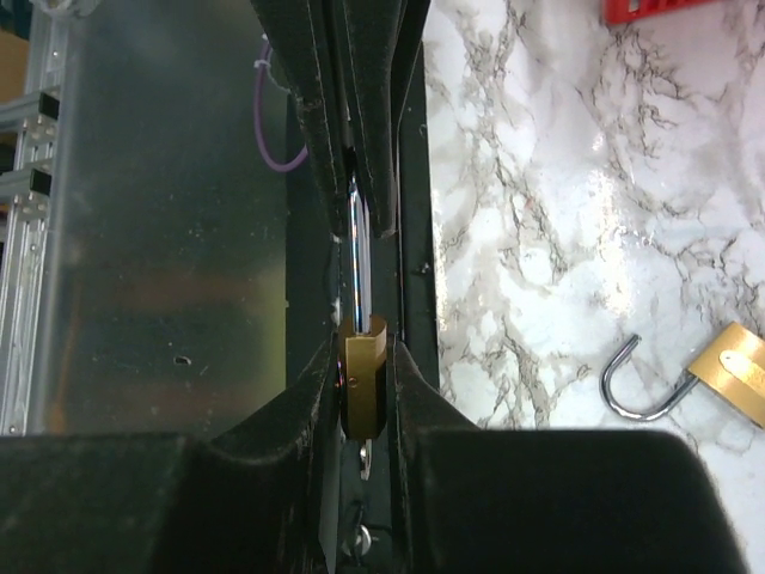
[INFO] gripper approach distance the brass padlock at (729,365) (inches): 3.7
[INFO] sideways offset of the brass padlock at (729,365) from fingertips (inches): right 10.2
